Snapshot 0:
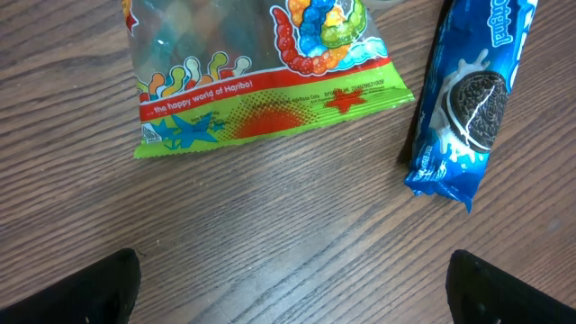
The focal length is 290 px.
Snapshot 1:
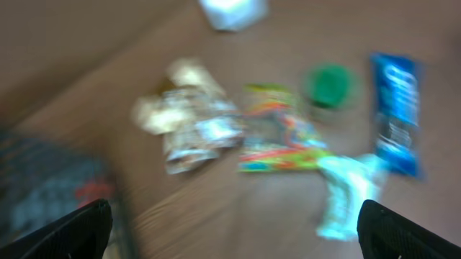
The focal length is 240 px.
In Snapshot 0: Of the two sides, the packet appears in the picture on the right.
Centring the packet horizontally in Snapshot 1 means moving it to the left.
